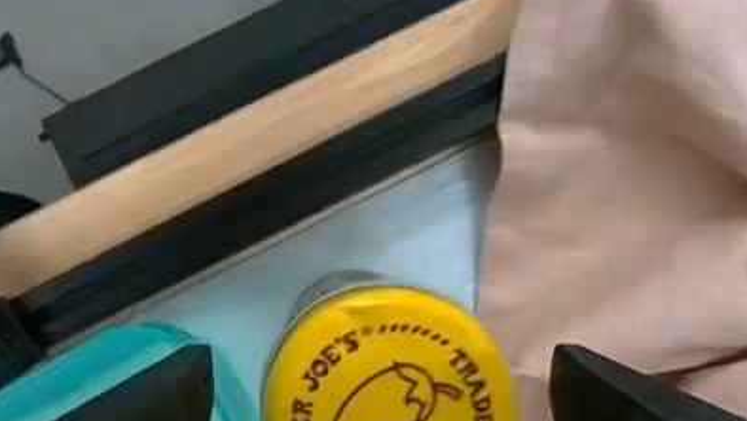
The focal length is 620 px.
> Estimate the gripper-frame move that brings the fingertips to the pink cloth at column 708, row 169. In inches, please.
4.4 inches to the right, 0.7 inches up and 4.0 inches forward
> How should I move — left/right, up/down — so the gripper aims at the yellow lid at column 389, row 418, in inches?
0.0 inches to the left and 0.3 inches down
